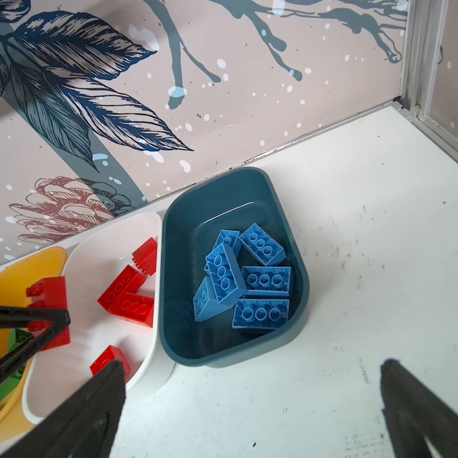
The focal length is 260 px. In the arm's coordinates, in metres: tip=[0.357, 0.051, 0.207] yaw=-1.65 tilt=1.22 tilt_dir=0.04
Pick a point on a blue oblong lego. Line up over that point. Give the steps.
Blue oblong lego: pixel (268, 252)
Going straight down, the gripper lands at: (322, 430)
Offset right in the picture ≈ -0.034 m
Offset up in the picture ≈ 0.178 m
Picture right, in the arm's axes = (cos(yaw), sin(yaw)) = (cos(-1.65), sin(-1.65)) = (-0.079, -0.997)
Picture up, in the arm's axes = (-sin(yaw), cos(yaw)) = (0.997, -0.079)
Move = offset right · picture right + offset up · picture up = -0.034 · (-0.079, -0.997) + 0.178 · (0.997, -0.079) = (0.180, 0.020) m
New position = tip + move = (0.357, 0.051) + (0.180, 0.020) = (0.537, 0.071) m
Distance to move = √(0.180² + 0.020²) = 0.181 m
Lined up before moving (within 0.02 m)? 0.181 ≥ 0.02, so no
